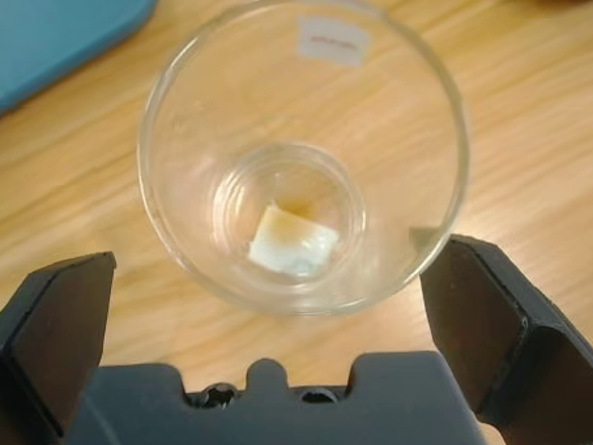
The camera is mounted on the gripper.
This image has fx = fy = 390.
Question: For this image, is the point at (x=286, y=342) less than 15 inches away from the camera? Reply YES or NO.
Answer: YES.

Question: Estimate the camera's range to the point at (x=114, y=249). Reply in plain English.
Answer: Maybe 6.3 inches.

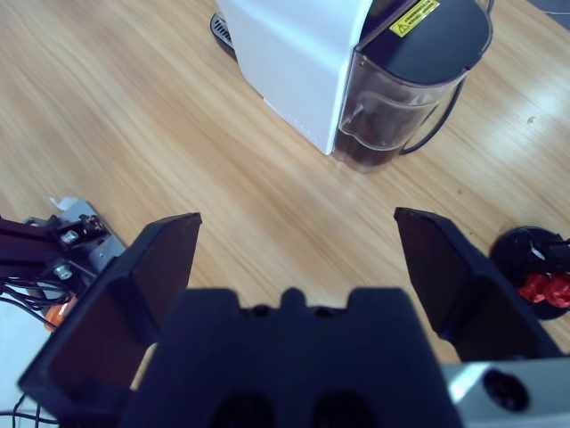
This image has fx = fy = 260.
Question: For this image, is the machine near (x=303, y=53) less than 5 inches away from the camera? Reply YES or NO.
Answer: NO.

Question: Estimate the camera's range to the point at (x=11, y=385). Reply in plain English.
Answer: Maybe 12.3 inches.

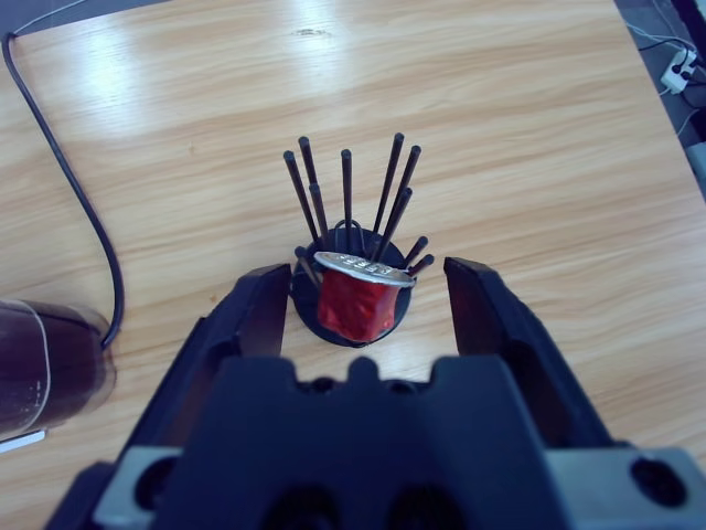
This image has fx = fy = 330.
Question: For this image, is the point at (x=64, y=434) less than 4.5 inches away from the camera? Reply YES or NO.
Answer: NO.

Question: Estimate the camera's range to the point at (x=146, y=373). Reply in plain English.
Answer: Maybe 11.3 inches.

